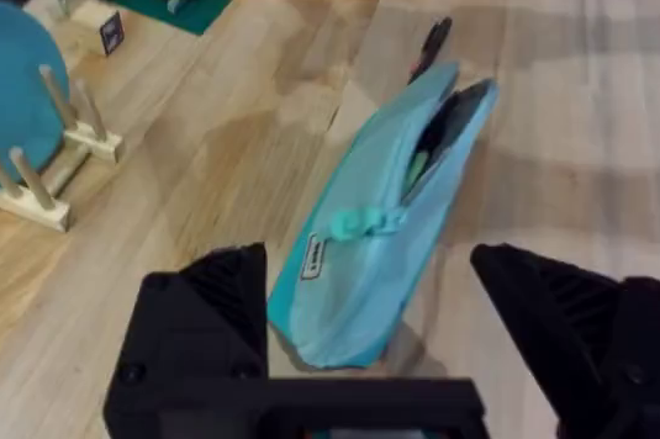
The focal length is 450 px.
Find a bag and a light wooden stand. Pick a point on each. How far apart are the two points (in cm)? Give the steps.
Bag: at (364, 246), depth ≈ 23.0 cm
Light wooden stand: at (30, 200), depth ≈ 30.5 cm
Offset in the image plane ≈ 21.3 cm
Depth offset = 30.5 - 23.0 = 7.5 cm
Distance = √(offset in the image plane² + depth offset²) = √(21.3² + 7.5²) = 22.6 cm
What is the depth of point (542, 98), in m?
0.430
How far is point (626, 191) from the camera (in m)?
0.381
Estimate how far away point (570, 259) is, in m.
0.342
